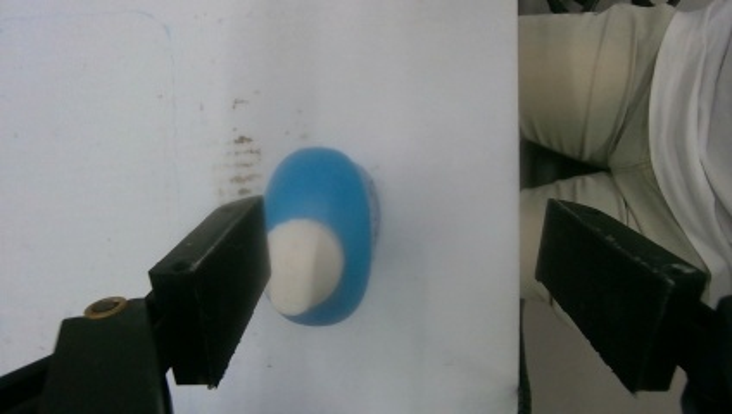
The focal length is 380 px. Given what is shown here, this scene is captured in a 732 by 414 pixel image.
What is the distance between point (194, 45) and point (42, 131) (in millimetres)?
162

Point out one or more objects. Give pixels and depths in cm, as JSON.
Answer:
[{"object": "bottle", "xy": [334, 199], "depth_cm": 16.0}, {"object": "white cap", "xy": [297, 264], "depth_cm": 13.3}]

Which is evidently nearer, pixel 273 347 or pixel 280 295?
pixel 280 295

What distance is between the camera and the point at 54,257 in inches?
13.52

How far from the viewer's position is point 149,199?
336 millimetres

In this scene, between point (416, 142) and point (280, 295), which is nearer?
point (280, 295)

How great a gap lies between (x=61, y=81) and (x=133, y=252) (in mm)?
167

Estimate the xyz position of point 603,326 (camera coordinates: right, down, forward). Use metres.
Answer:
(0.051, 0.026, 0.080)

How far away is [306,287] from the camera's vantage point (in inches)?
5.22

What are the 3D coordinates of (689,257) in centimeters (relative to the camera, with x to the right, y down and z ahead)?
(34.0, 5.3, 39.0)

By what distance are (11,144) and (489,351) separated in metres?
0.470

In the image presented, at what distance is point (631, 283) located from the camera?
0.072 metres

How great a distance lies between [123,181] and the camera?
1.103 feet

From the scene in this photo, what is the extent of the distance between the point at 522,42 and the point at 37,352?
59.9cm

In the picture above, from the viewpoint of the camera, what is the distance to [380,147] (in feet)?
1.059

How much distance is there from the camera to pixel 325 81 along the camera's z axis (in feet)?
1.058

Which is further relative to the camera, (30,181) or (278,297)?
(30,181)

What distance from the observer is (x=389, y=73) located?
31.9 centimetres
